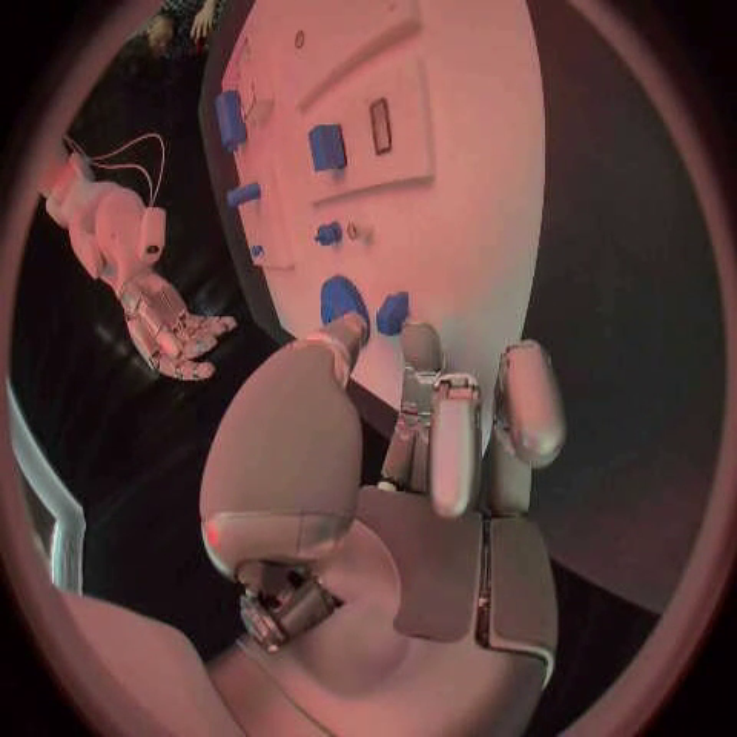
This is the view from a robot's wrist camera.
The estimated depth of pixel (297, 155) from the camera is 14.1 centimeters.
Measured from the camera, pixel (444, 247) is 10.9 centimeters away.
Ranking pixel (353, 142) and pixel (320, 284) by depth, the farther comes out as pixel (320, 284).
The camera's distance to pixel (386, 389) comes out to 21.9 centimeters.
